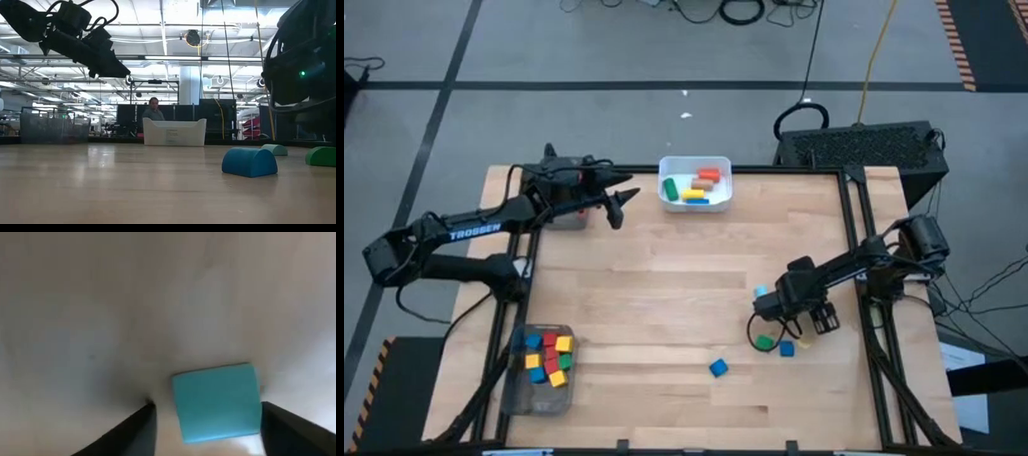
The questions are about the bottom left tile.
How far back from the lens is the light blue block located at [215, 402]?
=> Around 9.0 cm.
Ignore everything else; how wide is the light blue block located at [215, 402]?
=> roughly 3.0 cm
